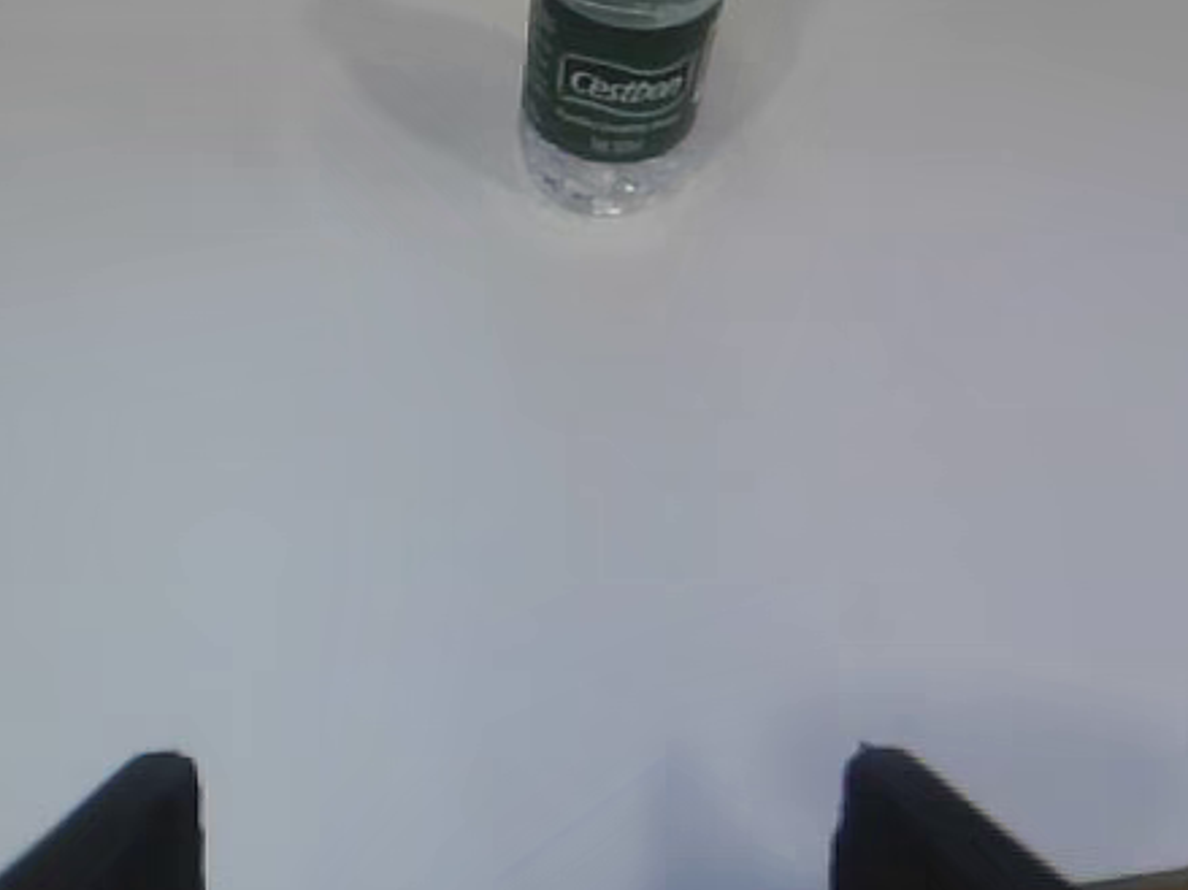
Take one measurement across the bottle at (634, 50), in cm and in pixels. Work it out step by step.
True size ~ 5.5 cm
Edge pixels: (528, 40), (705, 57)
Size in pixels = sqrt((705 - 528)**2 + (57 - 40)**2) = 178 px
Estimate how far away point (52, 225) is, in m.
0.442
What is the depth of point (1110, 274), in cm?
44.8
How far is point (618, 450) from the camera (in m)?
0.404
